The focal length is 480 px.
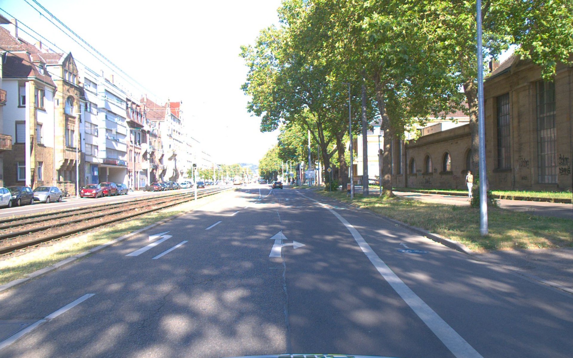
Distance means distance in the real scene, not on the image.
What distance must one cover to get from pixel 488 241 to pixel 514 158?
2436cm

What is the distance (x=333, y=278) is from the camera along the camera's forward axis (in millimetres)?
7973

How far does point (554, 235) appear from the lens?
11.6m

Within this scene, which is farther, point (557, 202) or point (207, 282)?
point (557, 202)

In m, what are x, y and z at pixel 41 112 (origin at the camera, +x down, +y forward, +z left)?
(-6.42, 50.68, 26.32)

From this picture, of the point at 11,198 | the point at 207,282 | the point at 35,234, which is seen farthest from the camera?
the point at 11,198

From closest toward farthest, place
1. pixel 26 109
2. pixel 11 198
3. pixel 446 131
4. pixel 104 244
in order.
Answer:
pixel 104 244
pixel 11 198
pixel 446 131
pixel 26 109

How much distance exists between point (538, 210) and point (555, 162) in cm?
1064

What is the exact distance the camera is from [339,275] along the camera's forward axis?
27.5 ft

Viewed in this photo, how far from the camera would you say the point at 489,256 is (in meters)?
10.8

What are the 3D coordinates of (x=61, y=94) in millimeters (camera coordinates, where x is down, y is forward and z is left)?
(-8745, 54021, 25795)

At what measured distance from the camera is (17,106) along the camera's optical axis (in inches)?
1937

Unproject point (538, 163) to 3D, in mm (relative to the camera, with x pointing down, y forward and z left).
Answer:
(-799, 31059, -15943)

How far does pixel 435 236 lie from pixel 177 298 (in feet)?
30.1

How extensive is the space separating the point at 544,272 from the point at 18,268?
9.42m

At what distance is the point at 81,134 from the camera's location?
62.3m

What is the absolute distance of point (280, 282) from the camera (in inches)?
300

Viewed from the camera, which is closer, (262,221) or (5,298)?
(5,298)

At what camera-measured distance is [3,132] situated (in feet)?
142

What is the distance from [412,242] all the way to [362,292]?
669cm

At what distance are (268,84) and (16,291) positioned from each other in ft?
130

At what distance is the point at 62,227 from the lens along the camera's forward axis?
1747cm

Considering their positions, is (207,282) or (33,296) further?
(207,282)
